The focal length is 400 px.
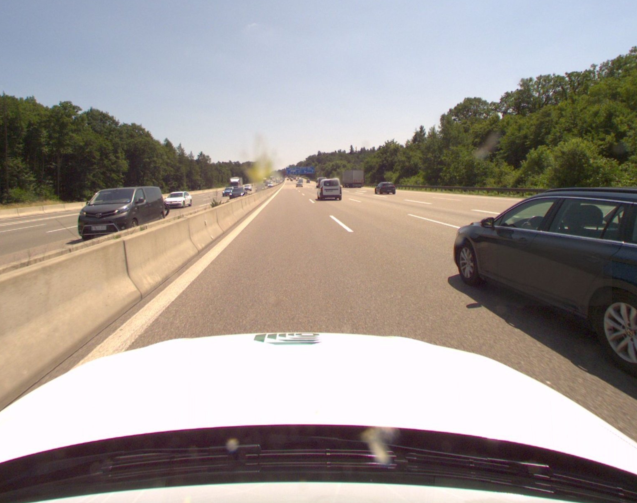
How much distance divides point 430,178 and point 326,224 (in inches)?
2330

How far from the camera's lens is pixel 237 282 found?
6287 millimetres

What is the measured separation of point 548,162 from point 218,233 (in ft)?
137

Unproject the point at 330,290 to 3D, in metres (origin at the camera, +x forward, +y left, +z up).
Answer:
(5.86, -0.13, -0.52)

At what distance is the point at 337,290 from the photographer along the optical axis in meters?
5.91

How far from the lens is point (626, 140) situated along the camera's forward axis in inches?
1609

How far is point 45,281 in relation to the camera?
3540mm

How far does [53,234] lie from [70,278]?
52.5 ft

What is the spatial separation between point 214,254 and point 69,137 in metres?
82.7

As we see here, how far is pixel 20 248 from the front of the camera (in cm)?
1280

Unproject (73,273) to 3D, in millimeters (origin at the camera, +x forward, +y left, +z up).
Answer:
(4005, 2530, -227)

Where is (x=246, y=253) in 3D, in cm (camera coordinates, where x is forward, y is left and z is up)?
(862, 159, -4)

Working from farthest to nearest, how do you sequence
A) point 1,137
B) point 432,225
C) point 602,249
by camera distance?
point 1,137
point 432,225
point 602,249

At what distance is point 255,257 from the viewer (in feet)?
27.4

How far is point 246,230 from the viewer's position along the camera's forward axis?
1282 centimetres

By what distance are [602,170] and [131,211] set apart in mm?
36992

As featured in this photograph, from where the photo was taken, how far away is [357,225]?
47.1 ft

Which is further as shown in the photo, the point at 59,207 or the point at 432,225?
the point at 59,207

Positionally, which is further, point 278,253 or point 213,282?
point 278,253

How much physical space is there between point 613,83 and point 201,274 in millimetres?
80249

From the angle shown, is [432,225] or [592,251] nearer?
[592,251]

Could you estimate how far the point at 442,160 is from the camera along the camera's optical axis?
221 ft

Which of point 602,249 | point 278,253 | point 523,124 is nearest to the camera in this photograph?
point 602,249
